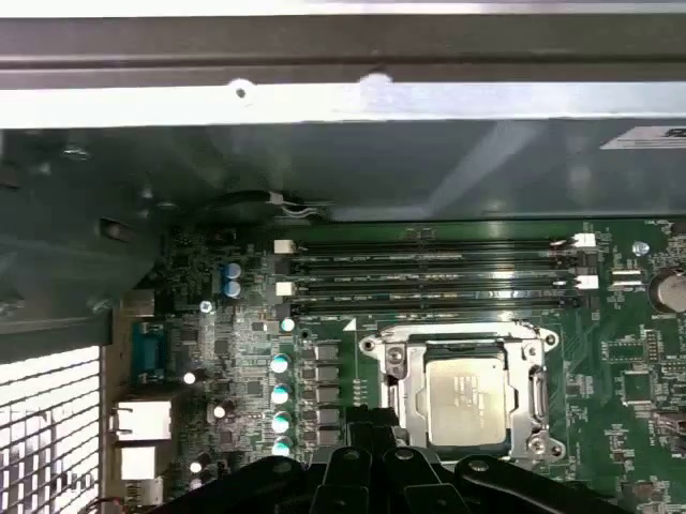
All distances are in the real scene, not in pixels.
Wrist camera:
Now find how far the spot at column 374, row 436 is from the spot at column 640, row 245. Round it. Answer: It comes to 19 cm.
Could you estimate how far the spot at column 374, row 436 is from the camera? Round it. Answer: That's 12 cm.
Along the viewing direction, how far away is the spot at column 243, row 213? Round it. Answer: 20 cm, roughly.
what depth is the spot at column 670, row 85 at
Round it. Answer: I'd say 7 cm.
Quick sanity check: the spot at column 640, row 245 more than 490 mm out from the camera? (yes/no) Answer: No.
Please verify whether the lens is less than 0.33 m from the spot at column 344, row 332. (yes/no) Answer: Yes.
